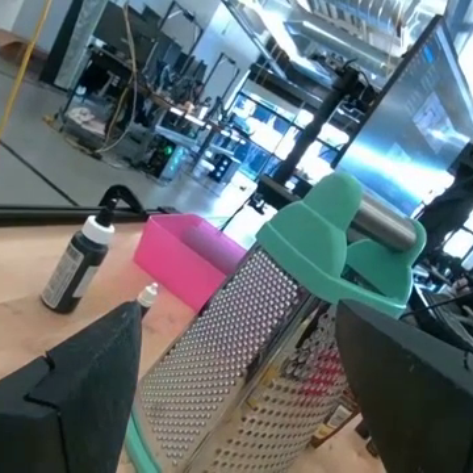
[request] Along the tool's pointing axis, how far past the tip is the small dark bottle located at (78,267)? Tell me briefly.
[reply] Close to 0.258 m.
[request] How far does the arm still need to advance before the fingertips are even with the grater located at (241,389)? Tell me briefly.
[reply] About 0.127 m along the axis.
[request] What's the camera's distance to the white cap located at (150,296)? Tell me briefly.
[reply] 0.461 m, roughly.
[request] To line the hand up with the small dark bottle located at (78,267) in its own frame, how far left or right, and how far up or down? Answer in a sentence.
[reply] Move 0.118 m to the left and 0.099 m down.
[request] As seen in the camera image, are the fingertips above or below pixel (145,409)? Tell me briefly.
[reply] The fingertips appear above pixel (145,409) in the camera image.
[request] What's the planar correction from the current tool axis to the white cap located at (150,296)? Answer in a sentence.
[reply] In the gripper's own frame, pointing the fingers straight at the white cap located at (150,296) calls for a shift of 0.061 m to the left and 0.158 m down.
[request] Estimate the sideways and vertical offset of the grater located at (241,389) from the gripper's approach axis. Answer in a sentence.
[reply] The sideways and vertical offset from the gripper's axis to the grater located at (241,389) is 0.018 m to the right and 0.127 m down.
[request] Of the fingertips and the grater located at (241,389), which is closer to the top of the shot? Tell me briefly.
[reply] The fingertips are nearer the top of the shot than the grater located at (241,389).
